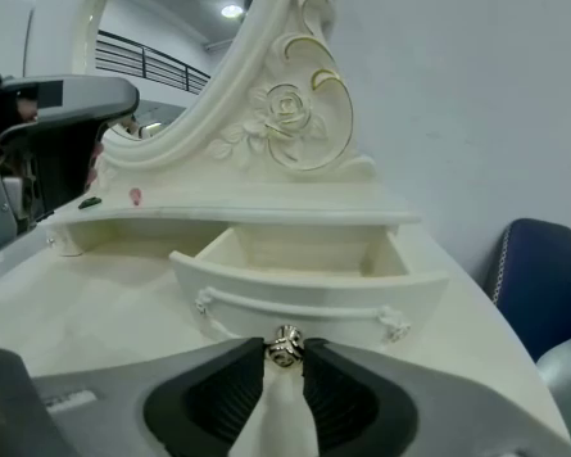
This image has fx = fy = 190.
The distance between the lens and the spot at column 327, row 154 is 0.249m.
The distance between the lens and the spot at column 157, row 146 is 0.276m.
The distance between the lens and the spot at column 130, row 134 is 0.315m.
